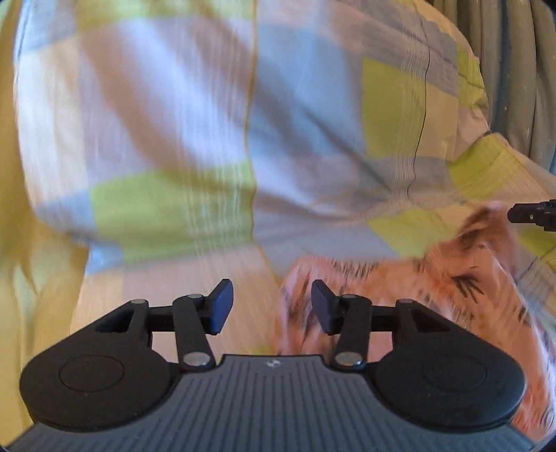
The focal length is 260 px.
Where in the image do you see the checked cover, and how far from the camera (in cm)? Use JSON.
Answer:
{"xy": [313, 121], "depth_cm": 26.6}

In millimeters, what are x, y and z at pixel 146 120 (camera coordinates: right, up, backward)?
(-108, 88, -190)

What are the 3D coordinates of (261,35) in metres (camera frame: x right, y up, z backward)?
(-0.011, 0.172, -0.192)

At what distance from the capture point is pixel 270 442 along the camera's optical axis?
36 millimetres

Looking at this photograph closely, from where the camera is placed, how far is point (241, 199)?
27.3 centimetres

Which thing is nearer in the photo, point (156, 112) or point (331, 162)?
point (156, 112)

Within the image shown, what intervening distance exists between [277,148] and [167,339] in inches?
8.39

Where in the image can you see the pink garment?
[434,274]

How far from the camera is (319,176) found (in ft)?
1.018

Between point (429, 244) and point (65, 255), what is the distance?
0.496 metres

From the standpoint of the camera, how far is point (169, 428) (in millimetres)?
36

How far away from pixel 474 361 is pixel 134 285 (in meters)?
0.282

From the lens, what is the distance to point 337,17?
8.77 inches

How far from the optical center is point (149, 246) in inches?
10.31

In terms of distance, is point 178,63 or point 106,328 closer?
point 106,328

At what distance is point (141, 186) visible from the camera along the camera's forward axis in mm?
217

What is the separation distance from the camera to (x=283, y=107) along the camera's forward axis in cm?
24.0

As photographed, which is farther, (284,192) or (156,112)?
(284,192)

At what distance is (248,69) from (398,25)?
27.6 centimetres
